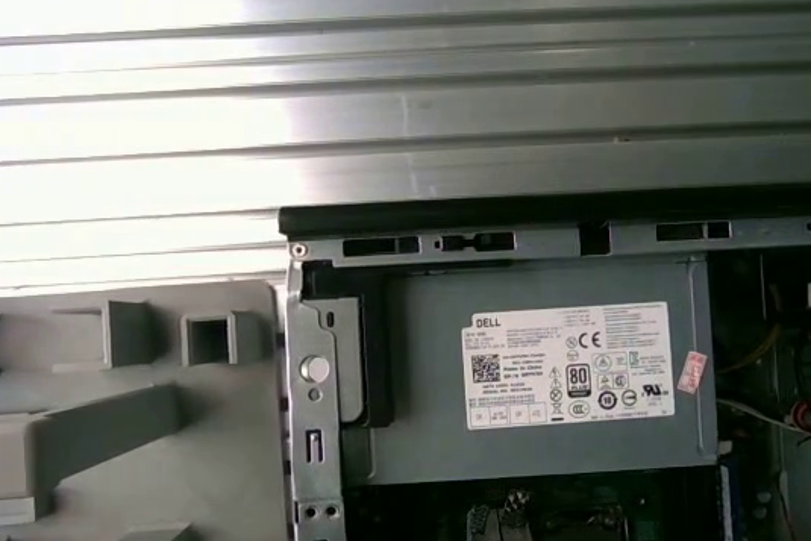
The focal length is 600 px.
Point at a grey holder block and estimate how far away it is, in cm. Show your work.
Position in the image: (126, 322)
Edges: (101, 304), (105, 370)
Size in the image = sqrt((105 - 101)^2 + (370 - 304)^2) = 66 px
Actual size: about 3.7 cm
Distance = focal length * actual size / size in the image = 600 * 3.7 / 66 = 33.6 cm
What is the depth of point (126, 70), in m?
0.380
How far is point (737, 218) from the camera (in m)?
0.215
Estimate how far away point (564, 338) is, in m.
0.222
